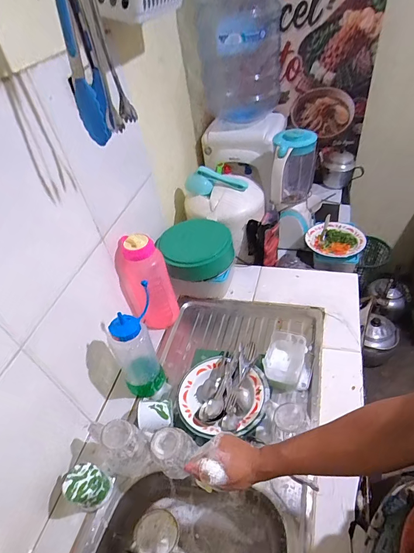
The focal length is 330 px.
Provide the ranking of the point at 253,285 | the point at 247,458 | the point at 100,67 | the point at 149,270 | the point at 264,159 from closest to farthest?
the point at 247,458, the point at 100,67, the point at 149,270, the point at 253,285, the point at 264,159

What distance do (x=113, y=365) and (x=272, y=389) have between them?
1.275ft

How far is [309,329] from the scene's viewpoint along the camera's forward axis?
879 mm

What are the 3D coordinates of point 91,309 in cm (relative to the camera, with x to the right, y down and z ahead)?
(-25.9, 8.2, 76.6)

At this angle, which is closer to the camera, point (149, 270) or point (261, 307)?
point (149, 270)

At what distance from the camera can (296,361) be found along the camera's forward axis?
2.460ft

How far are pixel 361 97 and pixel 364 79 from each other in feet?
0.226

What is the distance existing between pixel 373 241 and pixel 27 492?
2063 mm

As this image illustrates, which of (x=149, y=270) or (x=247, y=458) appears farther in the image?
(x=149, y=270)

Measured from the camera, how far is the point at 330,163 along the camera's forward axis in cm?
153.9

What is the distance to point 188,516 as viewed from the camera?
668mm

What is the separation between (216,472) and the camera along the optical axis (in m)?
0.455

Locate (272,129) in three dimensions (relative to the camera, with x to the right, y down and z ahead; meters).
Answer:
(0.269, -0.567, 1.414)

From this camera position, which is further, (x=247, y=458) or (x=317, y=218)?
(x=317, y=218)

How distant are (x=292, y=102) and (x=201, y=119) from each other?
1.685 feet

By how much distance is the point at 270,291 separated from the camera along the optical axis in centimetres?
99.8

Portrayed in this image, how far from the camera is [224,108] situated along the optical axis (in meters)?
1.272

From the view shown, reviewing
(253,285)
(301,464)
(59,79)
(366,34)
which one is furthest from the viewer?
(366,34)

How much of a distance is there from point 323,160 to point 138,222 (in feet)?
3.150

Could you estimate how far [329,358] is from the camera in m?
0.788

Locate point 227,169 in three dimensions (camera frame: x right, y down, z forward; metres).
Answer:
(0.084, -0.387, 1.322)

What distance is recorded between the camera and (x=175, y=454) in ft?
1.873

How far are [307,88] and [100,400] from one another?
1577mm
